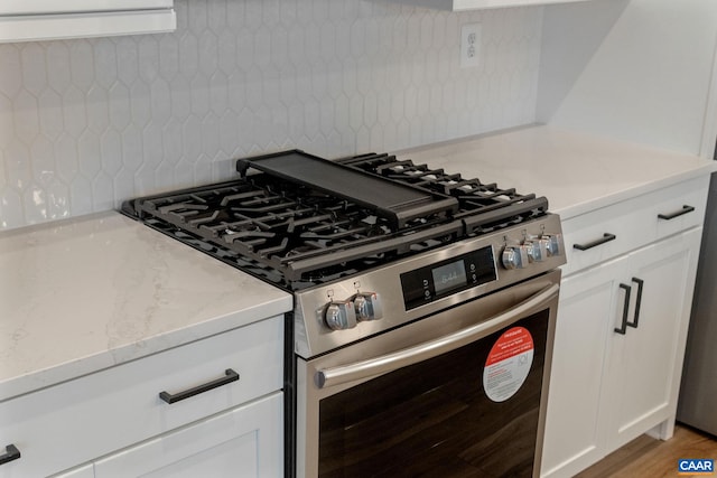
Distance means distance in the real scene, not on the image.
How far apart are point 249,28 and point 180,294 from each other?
32.0 inches

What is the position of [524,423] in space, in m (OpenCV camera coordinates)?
(0.40, 0.45, 2.21)

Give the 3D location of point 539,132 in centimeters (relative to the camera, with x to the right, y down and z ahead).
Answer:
(58, -34, 293)

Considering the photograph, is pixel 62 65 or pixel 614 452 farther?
pixel 614 452

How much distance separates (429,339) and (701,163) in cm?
122

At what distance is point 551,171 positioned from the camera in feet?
8.16

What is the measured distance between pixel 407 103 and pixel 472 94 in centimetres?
28

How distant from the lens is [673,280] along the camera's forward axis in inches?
106

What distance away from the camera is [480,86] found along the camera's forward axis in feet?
9.25

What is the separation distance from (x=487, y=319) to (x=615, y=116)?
1152mm

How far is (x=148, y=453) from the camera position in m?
1.52

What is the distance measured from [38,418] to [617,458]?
201 cm

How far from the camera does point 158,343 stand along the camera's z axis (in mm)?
1464

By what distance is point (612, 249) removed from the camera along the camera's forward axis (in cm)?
241

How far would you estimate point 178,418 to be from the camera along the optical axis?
155 cm

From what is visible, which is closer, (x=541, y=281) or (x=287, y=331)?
(x=287, y=331)

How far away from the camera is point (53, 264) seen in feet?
5.67

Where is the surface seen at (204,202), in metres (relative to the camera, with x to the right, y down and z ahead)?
(-0.34, -0.08, 2.05)

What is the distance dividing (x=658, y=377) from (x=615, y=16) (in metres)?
1.10

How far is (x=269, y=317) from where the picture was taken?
5.28ft

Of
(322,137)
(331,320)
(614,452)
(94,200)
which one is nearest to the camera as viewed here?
(331,320)

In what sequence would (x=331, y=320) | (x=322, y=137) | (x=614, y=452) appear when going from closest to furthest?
1. (x=331, y=320)
2. (x=322, y=137)
3. (x=614, y=452)

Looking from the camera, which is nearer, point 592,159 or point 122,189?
point 122,189
